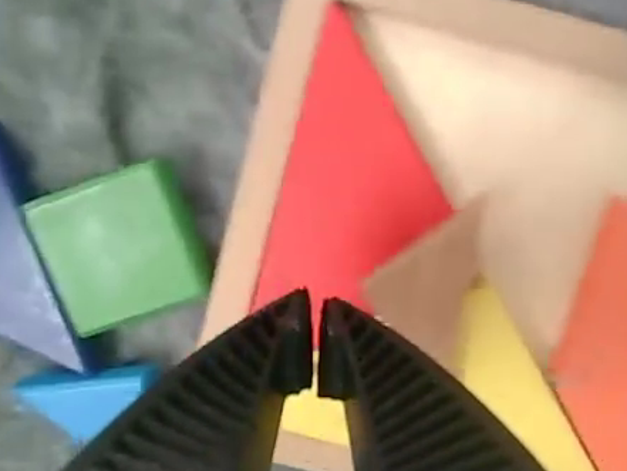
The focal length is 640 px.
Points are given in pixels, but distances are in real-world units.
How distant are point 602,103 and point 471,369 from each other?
0.234ft

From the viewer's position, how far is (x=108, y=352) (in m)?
0.17

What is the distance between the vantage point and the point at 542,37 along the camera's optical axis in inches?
5.65

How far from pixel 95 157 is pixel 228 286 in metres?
0.05

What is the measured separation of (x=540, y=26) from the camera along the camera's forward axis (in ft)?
0.47

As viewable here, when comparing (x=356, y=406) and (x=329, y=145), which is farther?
(x=329, y=145)

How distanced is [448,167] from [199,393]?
86 millimetres

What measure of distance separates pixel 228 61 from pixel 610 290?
10.8cm

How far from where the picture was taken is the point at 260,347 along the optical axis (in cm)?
11.2

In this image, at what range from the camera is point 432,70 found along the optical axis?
6.03 inches

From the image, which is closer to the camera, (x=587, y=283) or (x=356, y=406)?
(x=356, y=406)

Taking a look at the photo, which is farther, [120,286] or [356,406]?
[120,286]

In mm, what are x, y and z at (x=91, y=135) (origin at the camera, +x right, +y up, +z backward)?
(-55, 25, -164)

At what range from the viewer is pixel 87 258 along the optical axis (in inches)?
6.31

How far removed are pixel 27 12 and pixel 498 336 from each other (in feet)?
0.46

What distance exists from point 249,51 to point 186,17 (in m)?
0.02

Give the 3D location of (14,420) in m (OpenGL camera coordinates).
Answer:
(-0.079, -0.049, -0.180)

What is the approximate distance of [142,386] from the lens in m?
0.17

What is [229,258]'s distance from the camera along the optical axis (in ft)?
0.52

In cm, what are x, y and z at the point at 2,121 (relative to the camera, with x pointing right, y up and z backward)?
(-7.8, 2.9, -16.5)

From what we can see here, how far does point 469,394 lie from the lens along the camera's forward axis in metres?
0.10
